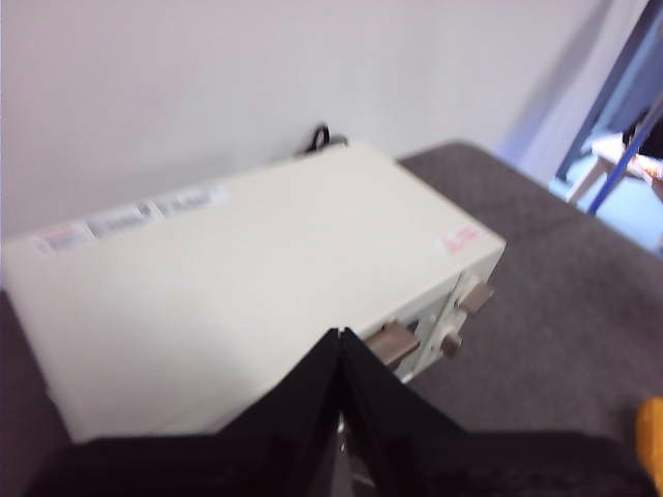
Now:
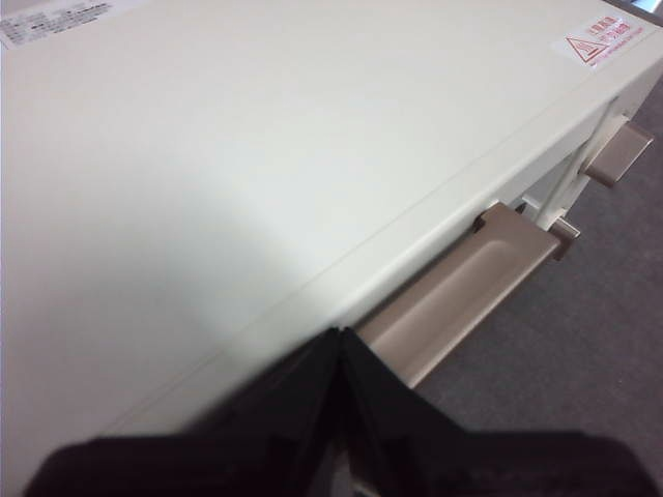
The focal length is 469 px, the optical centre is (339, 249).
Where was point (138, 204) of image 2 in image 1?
[224, 305]
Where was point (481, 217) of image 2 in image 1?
[385, 326]
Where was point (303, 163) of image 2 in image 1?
[301, 292]
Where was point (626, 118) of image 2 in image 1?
[481, 278]
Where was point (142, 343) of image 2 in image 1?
[228, 367]
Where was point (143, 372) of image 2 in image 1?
[229, 378]
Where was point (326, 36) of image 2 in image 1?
[318, 223]
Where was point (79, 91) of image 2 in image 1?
[192, 244]
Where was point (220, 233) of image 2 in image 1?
[261, 322]
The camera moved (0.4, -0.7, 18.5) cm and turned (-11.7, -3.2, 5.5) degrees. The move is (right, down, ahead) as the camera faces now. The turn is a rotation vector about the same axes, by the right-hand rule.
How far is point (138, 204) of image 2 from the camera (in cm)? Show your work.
In image 1: (224, 305)
Lens distortion: small
With the camera's turn undone = (224, 305) rotated by (11.7, 3.2, -5.5) degrees = (253, 218)
Parallax in x = 253 − 138 = 115 px
Pixels from centre = 253 − 339 = -86 px
Depth = (focal length × move right − pixels from centre × move ahead) / parallax = (469 × 0.4 − (-86) × 18.5) / 115 = (187.6 − (-1591)) / 115 = 1778.6 / 115 = 15.5 cm
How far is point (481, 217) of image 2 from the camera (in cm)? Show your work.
In image 1: (385, 326)
Lens distortion: small
With the camera's turn undone = (385, 326) rotated by (11.7, 3.2, -5.5) degrees = (414, 224)
Parallax in x = 414 − 481 = -67 px
Pixels from centre = 414 − 339 = 75 px
Depth = (focal length × move right − pixels from centre × move ahead) / parallax = (469 × 0.4 − 75 × 18.5) / (-67) = (187.6 − 1387.5) / (-67) = -1199.9 / (-67) = 17.9 cm
